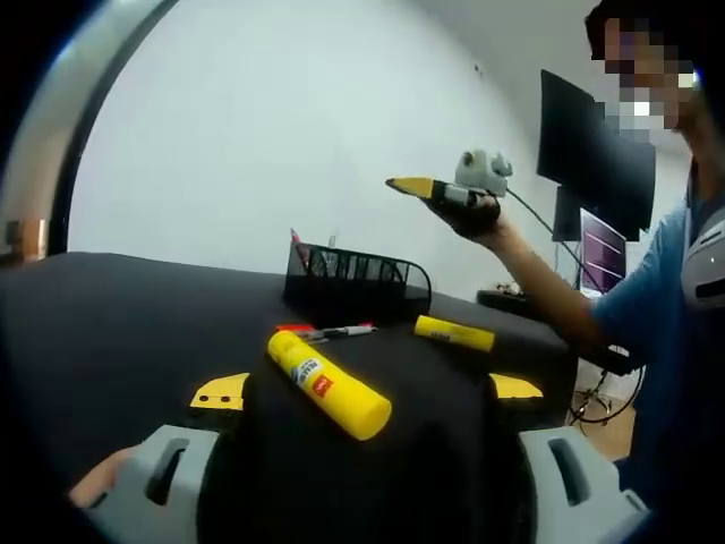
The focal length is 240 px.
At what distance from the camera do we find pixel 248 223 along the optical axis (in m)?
0.584

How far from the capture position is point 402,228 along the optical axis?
3.018ft

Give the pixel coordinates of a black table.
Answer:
(113, 329)

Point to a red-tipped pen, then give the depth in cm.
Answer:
(298, 248), 36.6 cm

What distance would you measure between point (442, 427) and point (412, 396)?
4.2cm

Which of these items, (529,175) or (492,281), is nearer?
(492,281)

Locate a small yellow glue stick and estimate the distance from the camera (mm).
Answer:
(451, 334), 302 mm

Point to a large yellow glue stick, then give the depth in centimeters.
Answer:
[326,383], 13.0 centimeters

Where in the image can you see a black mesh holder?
[354,285]

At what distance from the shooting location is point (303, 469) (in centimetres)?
8.1

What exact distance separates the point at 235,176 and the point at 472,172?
1.851ft

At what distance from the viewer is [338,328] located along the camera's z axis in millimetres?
303

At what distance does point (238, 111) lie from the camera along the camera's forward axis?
0.481m

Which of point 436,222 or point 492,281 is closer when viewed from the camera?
point 436,222

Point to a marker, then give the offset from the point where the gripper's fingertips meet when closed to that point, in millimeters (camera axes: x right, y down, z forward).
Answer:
(335, 332), offset (-34, 19, 146)

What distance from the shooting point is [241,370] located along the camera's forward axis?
15.4 cm

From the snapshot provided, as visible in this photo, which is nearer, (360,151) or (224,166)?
(224,166)

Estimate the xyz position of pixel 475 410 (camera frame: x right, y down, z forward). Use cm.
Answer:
(8.3, 10.7, 14.9)

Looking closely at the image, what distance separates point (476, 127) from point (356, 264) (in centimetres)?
127.5

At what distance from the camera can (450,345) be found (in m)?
0.302

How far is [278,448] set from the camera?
91 mm

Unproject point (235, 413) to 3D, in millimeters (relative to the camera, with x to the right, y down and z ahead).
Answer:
(-52, 55, 71)

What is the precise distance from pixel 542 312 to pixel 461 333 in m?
0.152
